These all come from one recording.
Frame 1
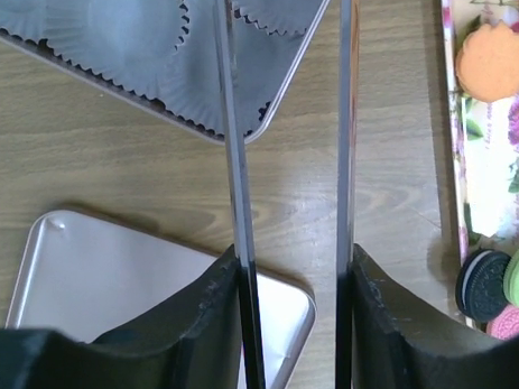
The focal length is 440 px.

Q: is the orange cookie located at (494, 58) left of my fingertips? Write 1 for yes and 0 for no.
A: 0
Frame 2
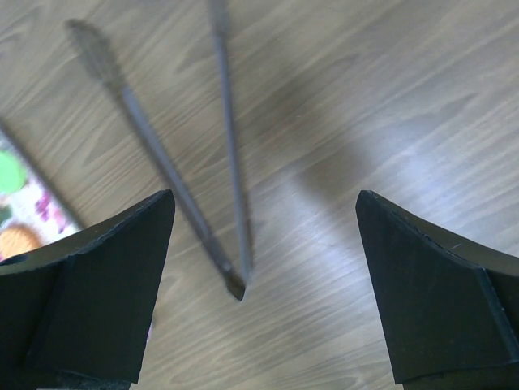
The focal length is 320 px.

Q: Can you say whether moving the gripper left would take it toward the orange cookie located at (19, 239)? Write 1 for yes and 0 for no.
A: 1
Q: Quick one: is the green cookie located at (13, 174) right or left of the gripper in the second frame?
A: left
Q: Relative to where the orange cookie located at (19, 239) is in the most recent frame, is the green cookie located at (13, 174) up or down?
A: up
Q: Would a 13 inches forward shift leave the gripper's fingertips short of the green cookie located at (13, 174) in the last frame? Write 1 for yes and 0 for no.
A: 0
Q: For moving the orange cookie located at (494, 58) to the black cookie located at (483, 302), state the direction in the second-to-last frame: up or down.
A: down
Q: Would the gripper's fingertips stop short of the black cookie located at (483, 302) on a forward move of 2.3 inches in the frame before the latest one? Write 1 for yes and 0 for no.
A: 0
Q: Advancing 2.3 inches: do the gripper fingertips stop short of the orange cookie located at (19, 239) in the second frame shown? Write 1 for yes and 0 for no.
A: 1
